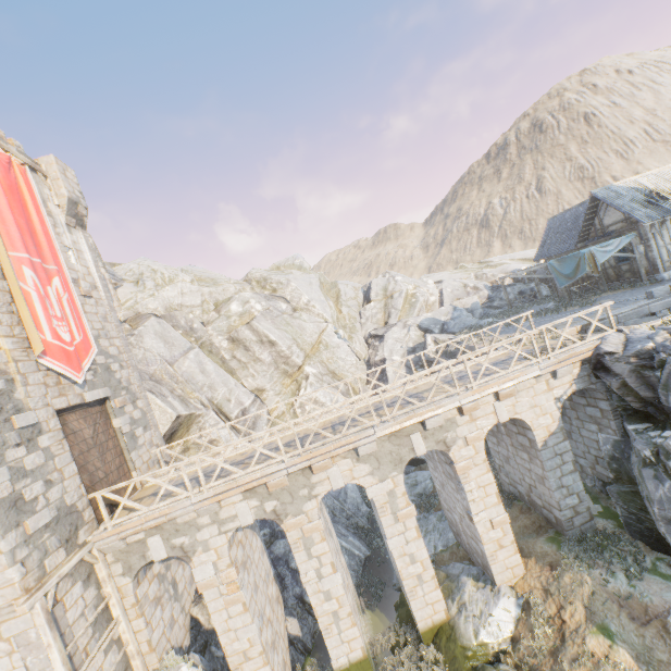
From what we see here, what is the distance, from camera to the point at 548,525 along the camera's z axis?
13017 millimetres

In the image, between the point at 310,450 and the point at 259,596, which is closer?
the point at 310,450

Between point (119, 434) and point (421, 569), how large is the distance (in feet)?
40.7

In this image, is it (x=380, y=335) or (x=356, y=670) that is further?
(x=380, y=335)

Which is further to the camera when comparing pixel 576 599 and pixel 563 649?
pixel 576 599

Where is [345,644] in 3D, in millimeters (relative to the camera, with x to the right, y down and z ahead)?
(321, 10083, 11249)

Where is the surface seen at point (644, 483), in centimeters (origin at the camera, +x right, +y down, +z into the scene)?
(921, 442, 1023)

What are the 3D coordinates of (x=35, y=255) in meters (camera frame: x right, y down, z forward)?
(-10.48, -2.79, 12.30)

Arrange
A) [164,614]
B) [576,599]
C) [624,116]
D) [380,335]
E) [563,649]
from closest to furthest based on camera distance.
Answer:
[563,649] → [576,599] → [164,614] → [380,335] → [624,116]

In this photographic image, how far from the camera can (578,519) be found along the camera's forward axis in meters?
12.1

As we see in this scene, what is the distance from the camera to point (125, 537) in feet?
35.0

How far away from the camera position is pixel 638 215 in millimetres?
19792

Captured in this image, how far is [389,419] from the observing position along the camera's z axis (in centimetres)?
1125

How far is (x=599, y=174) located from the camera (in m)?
71.9

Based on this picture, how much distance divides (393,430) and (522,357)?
6.46 m

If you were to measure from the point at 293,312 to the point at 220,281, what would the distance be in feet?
26.5

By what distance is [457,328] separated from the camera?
2776cm

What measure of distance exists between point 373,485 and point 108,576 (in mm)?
8415

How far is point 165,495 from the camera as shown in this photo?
12118mm

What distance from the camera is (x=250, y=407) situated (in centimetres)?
2379

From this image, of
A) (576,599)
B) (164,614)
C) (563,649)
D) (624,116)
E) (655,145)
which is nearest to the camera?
(563,649)

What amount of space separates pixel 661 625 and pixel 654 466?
3.98m

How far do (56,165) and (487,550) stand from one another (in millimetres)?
23014
